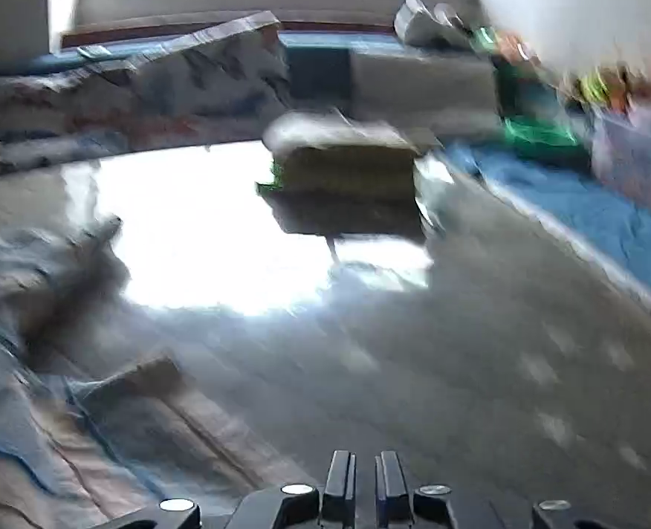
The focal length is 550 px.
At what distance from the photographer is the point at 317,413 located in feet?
0.840

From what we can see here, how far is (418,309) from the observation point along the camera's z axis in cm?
34.4

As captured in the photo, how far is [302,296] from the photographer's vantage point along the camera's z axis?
0.354m

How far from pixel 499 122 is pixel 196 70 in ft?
3.727

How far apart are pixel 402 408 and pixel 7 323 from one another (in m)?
0.216

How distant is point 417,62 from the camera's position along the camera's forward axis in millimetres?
2013

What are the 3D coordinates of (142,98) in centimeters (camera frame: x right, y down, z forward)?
(-64.5, -59.5, 181.6)

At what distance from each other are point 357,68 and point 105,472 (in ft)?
6.571

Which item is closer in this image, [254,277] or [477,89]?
[254,277]

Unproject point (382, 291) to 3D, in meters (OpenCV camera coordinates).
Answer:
(0.037, 0.018, 0.362)

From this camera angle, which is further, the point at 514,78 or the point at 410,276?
the point at 514,78

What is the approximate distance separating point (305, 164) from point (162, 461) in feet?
1.098

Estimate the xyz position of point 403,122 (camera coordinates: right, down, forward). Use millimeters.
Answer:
(280, -532, 1992)

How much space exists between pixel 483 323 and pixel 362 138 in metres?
0.248

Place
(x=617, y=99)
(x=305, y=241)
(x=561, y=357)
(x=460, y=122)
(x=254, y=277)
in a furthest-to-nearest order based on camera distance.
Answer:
1. (x=460, y=122)
2. (x=617, y=99)
3. (x=305, y=241)
4. (x=254, y=277)
5. (x=561, y=357)

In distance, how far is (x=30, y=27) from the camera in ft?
5.930

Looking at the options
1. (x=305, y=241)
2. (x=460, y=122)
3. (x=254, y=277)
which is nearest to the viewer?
(x=254, y=277)

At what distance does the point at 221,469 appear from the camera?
0.726ft

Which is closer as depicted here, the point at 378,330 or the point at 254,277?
the point at 378,330

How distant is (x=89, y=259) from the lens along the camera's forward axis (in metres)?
0.366

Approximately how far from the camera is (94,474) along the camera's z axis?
0.211 metres

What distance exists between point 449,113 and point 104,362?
193.8 cm

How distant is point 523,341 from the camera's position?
0.314 meters
